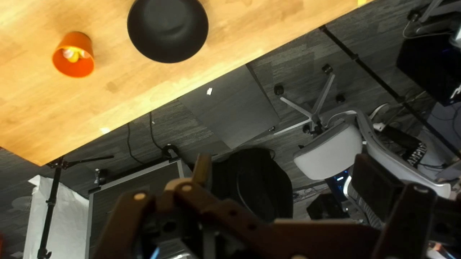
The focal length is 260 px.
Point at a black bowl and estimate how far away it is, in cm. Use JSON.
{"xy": [167, 22], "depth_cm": 60.9}
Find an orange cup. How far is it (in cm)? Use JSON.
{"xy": [76, 40], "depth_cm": 55.1}
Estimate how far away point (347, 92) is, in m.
2.09
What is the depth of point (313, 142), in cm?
163.1
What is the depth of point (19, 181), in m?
1.91
